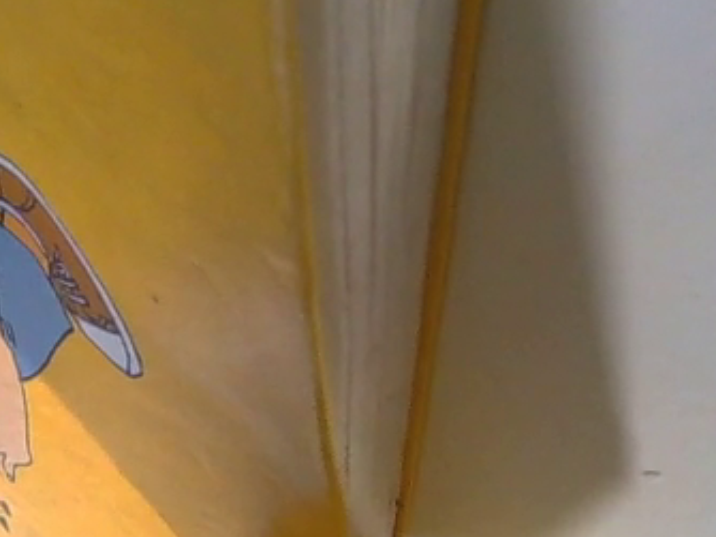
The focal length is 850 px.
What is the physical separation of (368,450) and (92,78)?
0.038 metres

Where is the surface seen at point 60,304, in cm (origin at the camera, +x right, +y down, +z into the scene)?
(-2.9, 0.4, 8.0)

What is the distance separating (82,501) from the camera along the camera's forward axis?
4.13 inches

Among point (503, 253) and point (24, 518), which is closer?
point (503, 253)

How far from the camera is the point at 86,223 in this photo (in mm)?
70

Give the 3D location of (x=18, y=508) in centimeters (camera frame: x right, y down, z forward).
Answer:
(-5.1, 3.6, 12.1)

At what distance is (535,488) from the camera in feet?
0.242

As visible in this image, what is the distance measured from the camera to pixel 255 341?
0.066 meters

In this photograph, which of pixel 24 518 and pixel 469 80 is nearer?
pixel 469 80

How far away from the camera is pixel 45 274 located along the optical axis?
3.11 inches

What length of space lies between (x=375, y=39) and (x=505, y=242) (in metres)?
0.019

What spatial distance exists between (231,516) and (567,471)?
34 mm

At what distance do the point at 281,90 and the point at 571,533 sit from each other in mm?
47

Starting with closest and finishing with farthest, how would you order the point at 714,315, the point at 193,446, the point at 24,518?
1. the point at 714,315
2. the point at 193,446
3. the point at 24,518

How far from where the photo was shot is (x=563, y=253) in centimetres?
6.0

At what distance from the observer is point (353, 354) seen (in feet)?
0.213

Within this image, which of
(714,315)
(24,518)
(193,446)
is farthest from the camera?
(24,518)

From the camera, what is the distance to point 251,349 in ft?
0.218

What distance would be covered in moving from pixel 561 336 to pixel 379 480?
0.023 meters

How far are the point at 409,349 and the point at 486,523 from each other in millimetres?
22

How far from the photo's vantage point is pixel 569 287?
2.40 inches

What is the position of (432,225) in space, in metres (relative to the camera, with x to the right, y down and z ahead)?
(0.006, -0.003, 0.064)
